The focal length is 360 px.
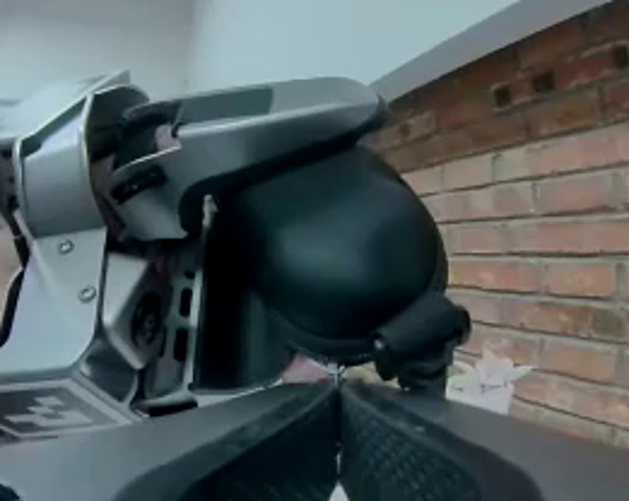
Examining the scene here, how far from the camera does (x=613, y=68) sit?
1.133 feet

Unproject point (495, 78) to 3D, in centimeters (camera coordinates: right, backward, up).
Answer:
(29.7, -51.2, 28.0)

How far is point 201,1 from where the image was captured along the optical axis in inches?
85.38

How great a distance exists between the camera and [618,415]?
37.9 centimetres

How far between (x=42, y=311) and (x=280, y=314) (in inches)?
2.95

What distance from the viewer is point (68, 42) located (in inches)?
83.54

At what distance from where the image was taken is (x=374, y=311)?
107 millimetres

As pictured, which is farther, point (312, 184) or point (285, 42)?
point (285, 42)

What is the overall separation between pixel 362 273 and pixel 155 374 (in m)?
0.089

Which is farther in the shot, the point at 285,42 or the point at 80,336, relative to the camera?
the point at 285,42

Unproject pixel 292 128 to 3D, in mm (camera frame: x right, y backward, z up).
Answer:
(-8, -122, 42)

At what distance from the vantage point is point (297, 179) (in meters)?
0.128

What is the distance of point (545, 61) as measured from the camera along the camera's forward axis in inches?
16.86

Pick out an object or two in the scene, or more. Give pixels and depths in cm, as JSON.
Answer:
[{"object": "case", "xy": [336, 242], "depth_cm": 11.1}]

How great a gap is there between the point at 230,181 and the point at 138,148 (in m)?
0.041

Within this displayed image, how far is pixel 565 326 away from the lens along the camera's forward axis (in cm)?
45.1

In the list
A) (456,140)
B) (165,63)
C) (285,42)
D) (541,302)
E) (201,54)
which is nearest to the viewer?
(541,302)

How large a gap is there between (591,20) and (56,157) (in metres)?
0.594
